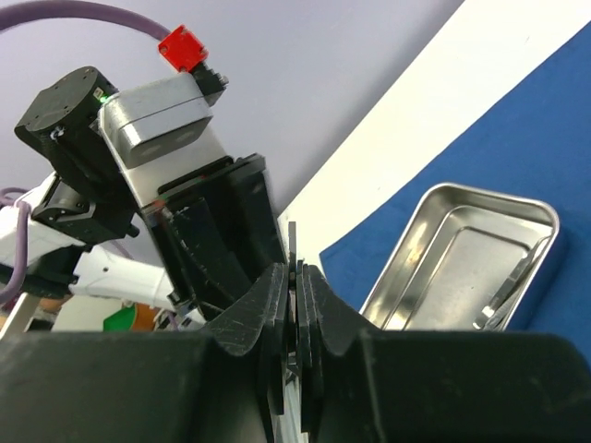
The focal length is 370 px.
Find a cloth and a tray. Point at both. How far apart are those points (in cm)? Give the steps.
Cloth: pixel (526, 148), depth ≈ 40.3 cm
Tray: pixel (468, 237), depth ≈ 41.9 cm
Difference in the image plane ≈ 11.6 cm
Depth difference = 41.9 − 40.3 = 1.6 cm
Total distance = √(difference in the image plane² + depth difference²) = √(11.6² + 1.6²) = 11.7 cm
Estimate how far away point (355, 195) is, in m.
0.626
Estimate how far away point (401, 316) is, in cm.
44.6
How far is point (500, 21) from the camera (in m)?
0.524
